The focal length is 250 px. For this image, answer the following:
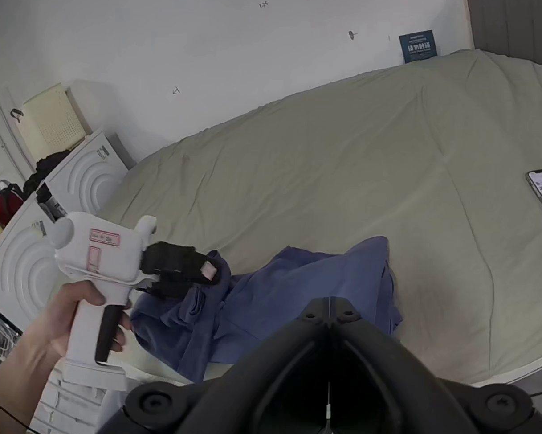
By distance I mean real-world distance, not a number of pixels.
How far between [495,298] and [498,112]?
450mm

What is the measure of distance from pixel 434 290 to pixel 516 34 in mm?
908

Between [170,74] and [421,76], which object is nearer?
[421,76]

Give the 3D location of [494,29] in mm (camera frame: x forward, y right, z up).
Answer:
(491, 792, 705)

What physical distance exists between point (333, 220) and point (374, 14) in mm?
1058

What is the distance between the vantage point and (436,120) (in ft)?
1.482

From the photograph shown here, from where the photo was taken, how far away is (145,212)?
80.4cm

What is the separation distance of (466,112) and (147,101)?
1.599 metres

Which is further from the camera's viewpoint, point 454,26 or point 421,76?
point 454,26

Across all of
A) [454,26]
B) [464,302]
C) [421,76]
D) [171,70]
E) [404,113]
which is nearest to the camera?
[464,302]

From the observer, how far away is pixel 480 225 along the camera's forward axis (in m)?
0.261

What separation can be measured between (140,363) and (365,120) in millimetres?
760

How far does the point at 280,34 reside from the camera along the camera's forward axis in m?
0.981

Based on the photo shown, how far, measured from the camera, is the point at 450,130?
1.347 feet

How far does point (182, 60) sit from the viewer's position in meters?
1.147

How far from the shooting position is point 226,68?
114.7 centimetres

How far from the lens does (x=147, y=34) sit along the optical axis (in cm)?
106.1

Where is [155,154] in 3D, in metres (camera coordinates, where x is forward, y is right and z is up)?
(1.402, -0.701, 0.347)

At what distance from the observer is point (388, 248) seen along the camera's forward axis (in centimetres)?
30.7

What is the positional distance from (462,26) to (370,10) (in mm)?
472

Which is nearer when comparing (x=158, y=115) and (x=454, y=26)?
(x=454, y=26)

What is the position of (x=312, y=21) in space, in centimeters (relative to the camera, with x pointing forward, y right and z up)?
(90.8, 14.4, 88.6)

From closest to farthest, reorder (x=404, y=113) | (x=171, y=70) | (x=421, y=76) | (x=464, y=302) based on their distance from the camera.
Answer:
1. (x=464, y=302)
2. (x=404, y=113)
3. (x=421, y=76)
4. (x=171, y=70)
